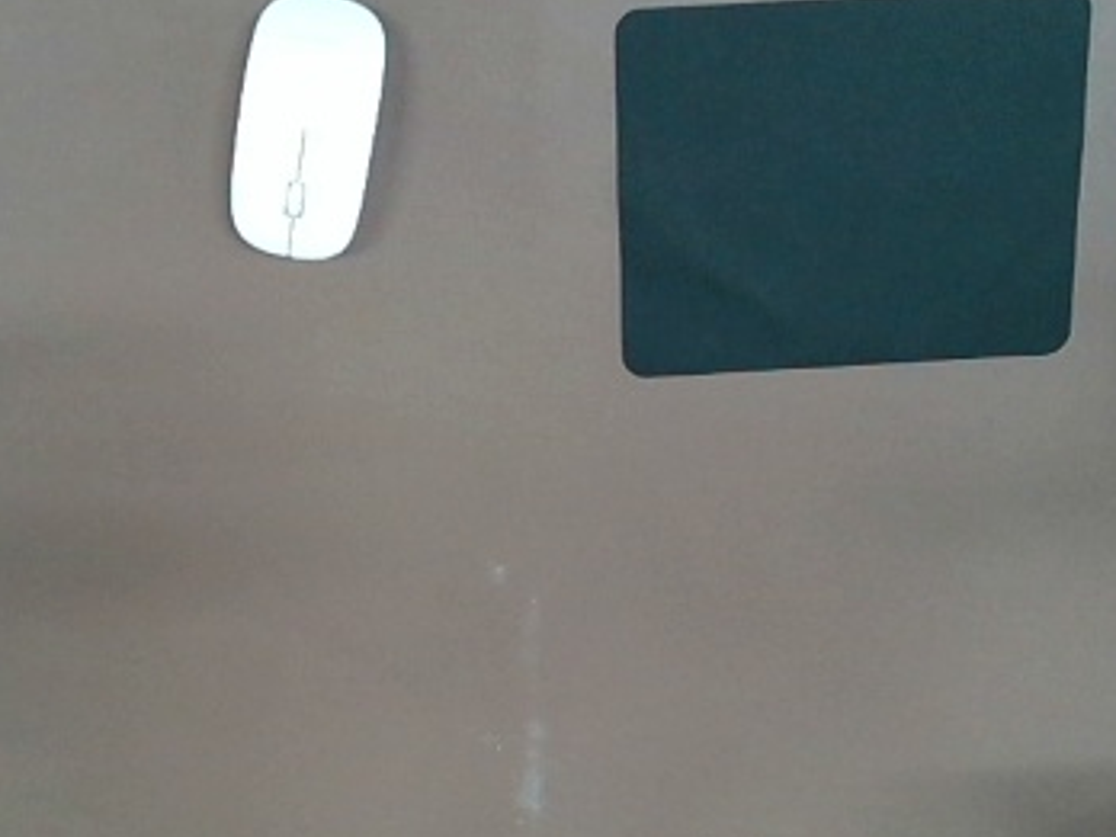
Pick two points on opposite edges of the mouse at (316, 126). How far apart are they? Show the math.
Real size: about 5.9 cm
Endpoints: (237, 113), (373, 136)
Size in pixels = sqrt((373 - 237)^2 + (136 - 113)^2) = 138 px
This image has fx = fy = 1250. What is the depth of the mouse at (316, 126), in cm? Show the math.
Depth = focal length * real size / size in pixels = 1250 * 5.9 / 138 = 53.4 cm
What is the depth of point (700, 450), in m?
0.581
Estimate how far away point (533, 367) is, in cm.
57.0
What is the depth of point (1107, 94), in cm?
54.2
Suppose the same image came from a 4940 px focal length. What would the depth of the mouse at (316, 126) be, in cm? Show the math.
Depth = focal length * real size / size in pixels = 4940 * 5.9 / 138 = 211.2 cm
